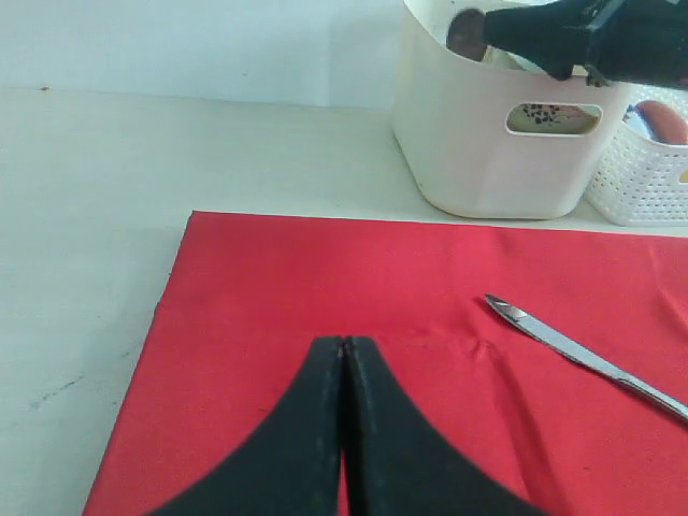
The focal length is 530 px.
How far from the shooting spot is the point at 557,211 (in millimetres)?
499

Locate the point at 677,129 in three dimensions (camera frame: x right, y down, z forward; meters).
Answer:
(0.334, -0.104, 0.533)

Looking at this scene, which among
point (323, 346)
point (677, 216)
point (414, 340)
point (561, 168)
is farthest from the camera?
point (677, 216)

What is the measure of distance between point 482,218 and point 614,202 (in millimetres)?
131

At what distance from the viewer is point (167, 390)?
296mm

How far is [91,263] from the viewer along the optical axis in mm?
395

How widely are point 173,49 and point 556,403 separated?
0.541m

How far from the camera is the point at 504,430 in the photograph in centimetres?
29.8

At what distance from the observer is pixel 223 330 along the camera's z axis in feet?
1.100

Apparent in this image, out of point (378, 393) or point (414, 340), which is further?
point (414, 340)

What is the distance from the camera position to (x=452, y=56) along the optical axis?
1.380ft

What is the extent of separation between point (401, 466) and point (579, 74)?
404mm

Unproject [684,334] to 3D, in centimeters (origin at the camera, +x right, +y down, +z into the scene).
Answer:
(24.3, 7.1, 37.9)

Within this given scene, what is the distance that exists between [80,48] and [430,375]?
0.542 meters

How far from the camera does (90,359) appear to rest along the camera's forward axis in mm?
326

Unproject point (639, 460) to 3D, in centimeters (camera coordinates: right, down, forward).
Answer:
(16.3, 12.4, 29.3)

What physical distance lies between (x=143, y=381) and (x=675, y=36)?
36.5 centimetres

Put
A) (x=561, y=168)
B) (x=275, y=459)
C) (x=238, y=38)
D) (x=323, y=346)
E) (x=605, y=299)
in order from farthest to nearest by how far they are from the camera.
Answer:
(x=238, y=38), (x=561, y=168), (x=605, y=299), (x=323, y=346), (x=275, y=459)

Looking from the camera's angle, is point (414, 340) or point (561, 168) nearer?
point (414, 340)

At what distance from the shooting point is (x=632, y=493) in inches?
10.88

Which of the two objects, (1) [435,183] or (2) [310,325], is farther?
(1) [435,183]

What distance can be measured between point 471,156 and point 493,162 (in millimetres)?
20

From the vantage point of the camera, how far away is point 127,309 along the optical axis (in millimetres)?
362
